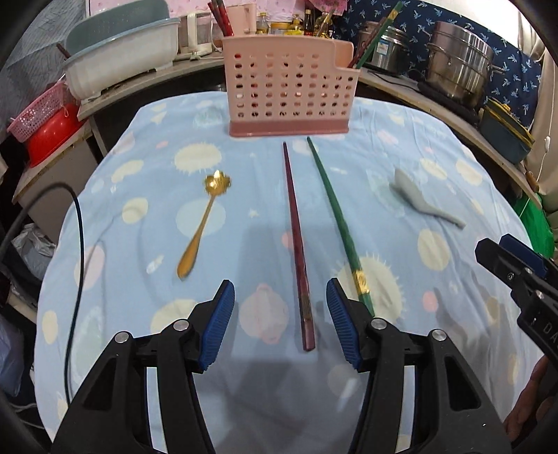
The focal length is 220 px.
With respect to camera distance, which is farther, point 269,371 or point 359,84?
point 359,84

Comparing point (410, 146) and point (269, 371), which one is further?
point (410, 146)

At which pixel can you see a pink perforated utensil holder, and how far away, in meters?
[288, 92], 0.238 meters

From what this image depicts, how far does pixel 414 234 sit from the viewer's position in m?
0.186

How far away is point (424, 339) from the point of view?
6.5 cm

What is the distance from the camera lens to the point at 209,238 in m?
0.176

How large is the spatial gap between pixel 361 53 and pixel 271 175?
23.1cm

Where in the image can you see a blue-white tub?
[122,59]

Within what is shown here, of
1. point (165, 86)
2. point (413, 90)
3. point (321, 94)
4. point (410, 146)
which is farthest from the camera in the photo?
point (413, 90)

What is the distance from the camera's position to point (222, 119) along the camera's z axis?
0.316 metres

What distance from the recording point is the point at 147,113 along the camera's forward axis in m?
0.342

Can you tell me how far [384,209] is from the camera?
8.04 inches

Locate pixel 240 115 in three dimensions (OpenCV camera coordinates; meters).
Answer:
(-0.053, -0.153, 0.263)

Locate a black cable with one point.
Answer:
(82,244)

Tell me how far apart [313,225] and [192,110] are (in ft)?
0.999

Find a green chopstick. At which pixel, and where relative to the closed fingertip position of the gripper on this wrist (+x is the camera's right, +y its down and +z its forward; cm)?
(341, 225), offset (5.6, -3.6, 5.5)

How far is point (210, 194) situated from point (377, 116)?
33.3 centimetres

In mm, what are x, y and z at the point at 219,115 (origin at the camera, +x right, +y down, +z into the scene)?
(-102, -188, 319)

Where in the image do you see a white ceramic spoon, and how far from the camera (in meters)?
[411,192], 0.197 meters

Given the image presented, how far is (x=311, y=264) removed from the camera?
164 millimetres

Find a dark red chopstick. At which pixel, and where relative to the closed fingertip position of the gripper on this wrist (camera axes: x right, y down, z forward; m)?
[296,244], offset (0.015, -0.020, 0.044)

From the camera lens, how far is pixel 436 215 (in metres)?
0.201

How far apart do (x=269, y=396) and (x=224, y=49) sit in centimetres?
33.3
